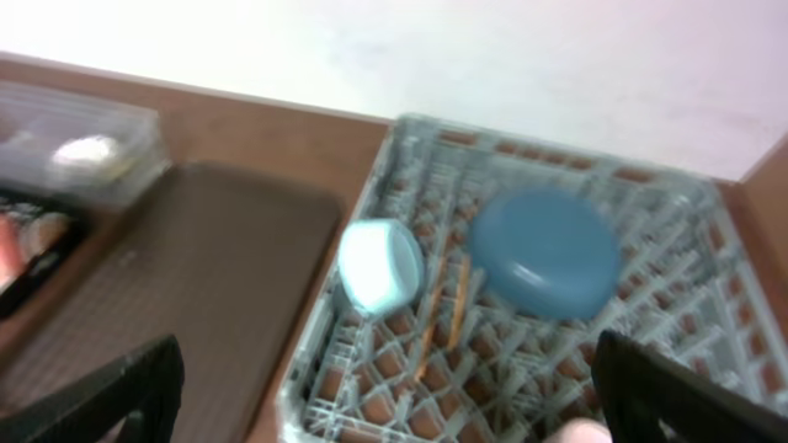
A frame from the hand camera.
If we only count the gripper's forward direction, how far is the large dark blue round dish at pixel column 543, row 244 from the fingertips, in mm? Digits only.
357
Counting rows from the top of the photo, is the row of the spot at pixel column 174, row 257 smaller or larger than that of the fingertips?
smaller
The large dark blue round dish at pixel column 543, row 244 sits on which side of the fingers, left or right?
right
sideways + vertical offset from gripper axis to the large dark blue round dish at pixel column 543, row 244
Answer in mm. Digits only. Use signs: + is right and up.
(183, -157)
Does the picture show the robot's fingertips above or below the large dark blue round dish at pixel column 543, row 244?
below
